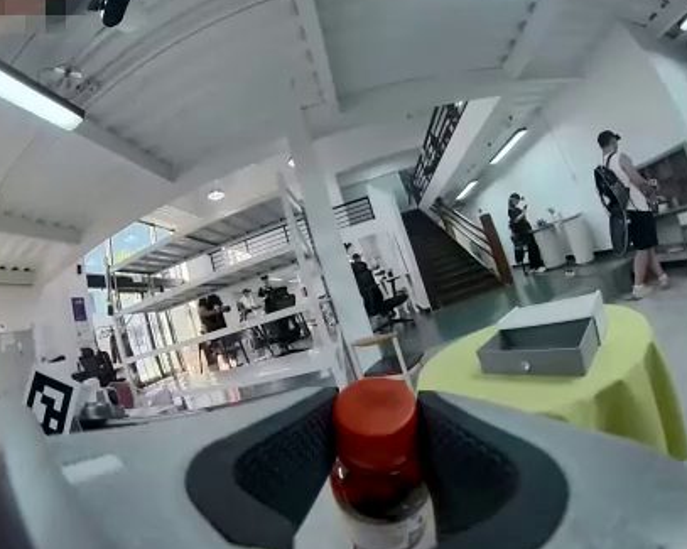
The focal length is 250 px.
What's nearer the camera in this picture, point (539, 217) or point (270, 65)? Point (270, 65).
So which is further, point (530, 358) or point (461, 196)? Point (461, 196).
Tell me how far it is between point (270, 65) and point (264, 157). 97 cm.
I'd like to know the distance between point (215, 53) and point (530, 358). 245 cm.
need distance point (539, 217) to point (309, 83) 443 cm.
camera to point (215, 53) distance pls 145 cm.
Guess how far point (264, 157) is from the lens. 254 cm.
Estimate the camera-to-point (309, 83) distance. 204 cm.
